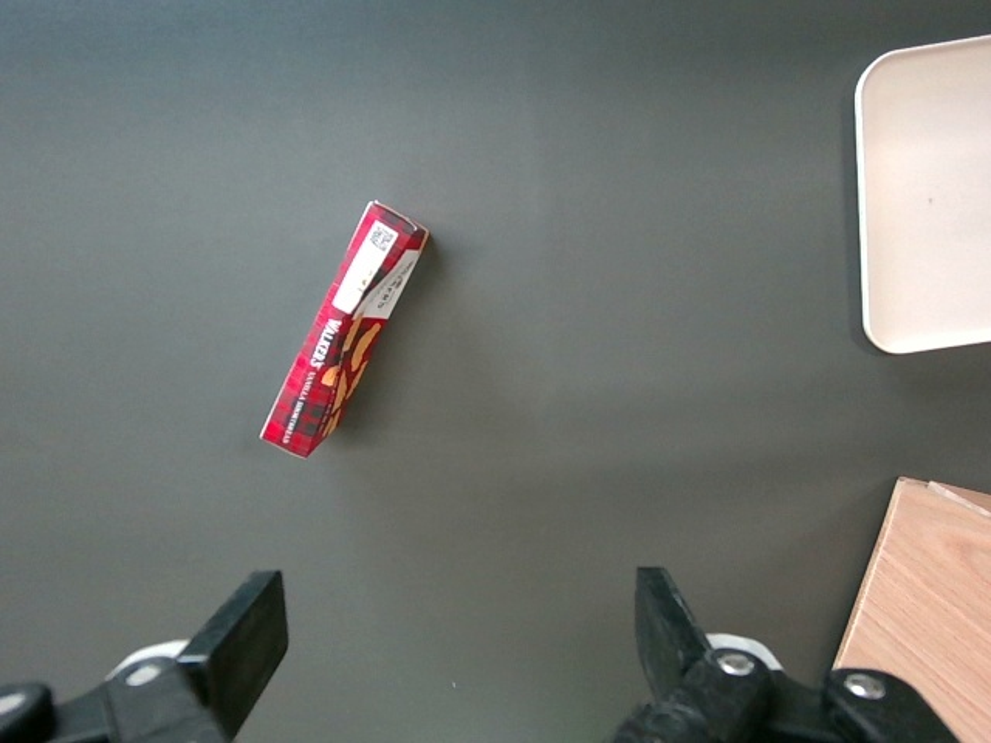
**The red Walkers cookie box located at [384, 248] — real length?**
0.208 m

